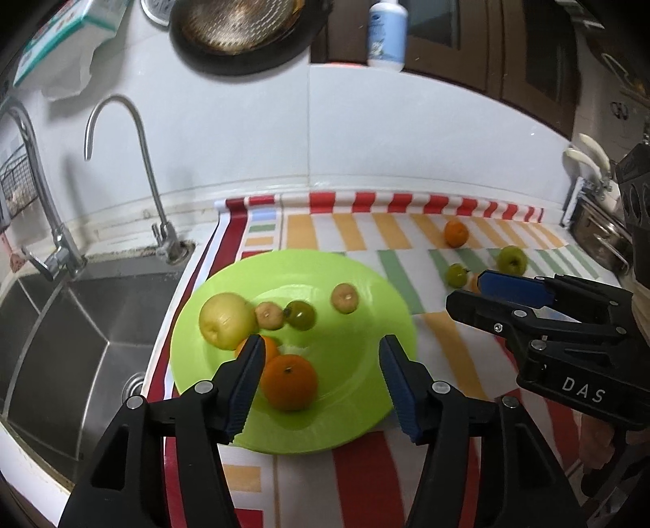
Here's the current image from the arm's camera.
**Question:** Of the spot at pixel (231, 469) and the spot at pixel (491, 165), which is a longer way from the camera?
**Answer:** spot at pixel (491, 165)

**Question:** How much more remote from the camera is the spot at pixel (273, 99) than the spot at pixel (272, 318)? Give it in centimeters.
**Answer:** 8.6

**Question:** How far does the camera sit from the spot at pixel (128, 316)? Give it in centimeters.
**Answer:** 25.9

